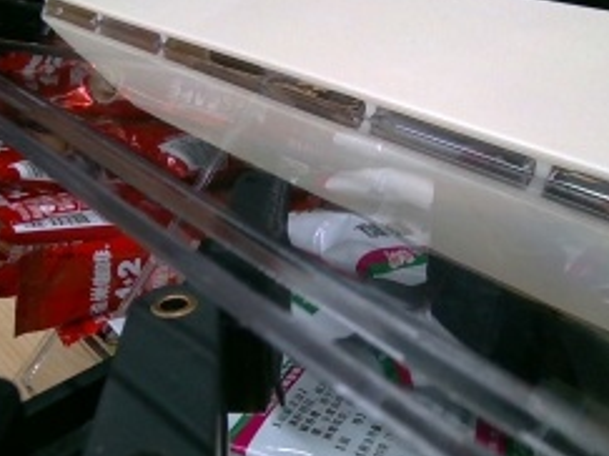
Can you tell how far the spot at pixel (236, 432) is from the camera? roughly 12.5 cm
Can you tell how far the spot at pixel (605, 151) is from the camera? roughly 8.7 cm
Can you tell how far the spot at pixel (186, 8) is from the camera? roughly 18.8 cm
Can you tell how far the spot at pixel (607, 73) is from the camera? roughly 12.0 cm
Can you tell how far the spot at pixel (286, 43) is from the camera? roughly 15.6 cm
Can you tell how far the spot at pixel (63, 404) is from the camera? roughly 6.6 cm
